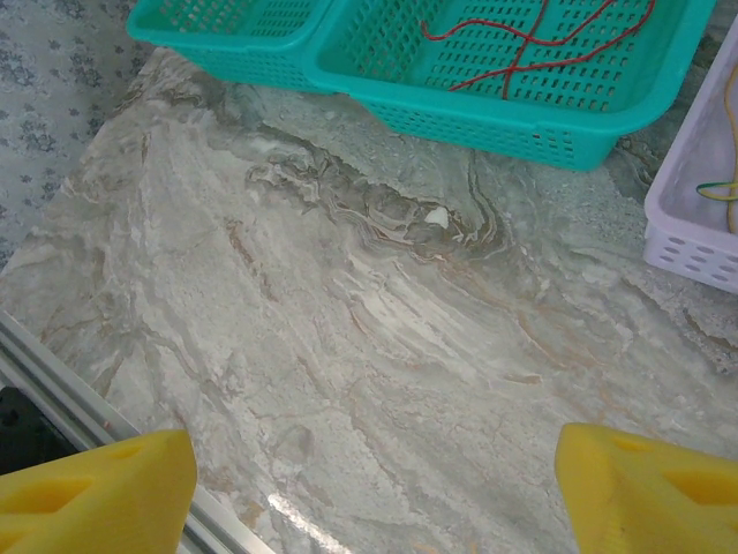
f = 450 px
Please report the distance between the lens and the teal basket located at (562,115).
=> 257 mm
Operator question: is the teal basket located at (562,115) to the gripper's left in this view?
=> nope
Q: Based on the wrist camera image, which vertical direction must the end effector shift to point directly at the teal basket located at (562,115)?
=> up
